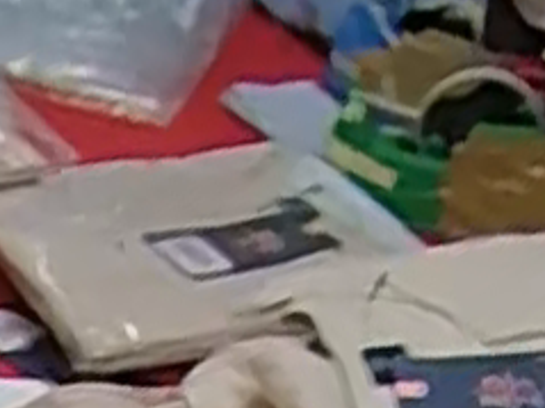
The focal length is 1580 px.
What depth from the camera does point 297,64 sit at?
53.19 inches

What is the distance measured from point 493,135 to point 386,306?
0.318 meters

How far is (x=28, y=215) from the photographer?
924 mm

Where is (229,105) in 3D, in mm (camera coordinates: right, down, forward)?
(-33, -74, 1203)

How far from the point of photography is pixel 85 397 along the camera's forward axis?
2.402 ft

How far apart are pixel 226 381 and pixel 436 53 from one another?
1.759 feet

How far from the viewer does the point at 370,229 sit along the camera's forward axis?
1013 mm

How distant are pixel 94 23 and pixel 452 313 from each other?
2.012 feet

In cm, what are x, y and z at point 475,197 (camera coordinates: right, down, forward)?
(13.2, -0.4, 102.7)

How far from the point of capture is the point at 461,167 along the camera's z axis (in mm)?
1024

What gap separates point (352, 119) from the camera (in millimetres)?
1051

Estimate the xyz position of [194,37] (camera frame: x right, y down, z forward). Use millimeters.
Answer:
(-59, -126, 1203)

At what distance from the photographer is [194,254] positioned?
0.937 metres

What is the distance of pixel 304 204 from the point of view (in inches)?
38.34

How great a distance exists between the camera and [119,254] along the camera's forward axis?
914 mm
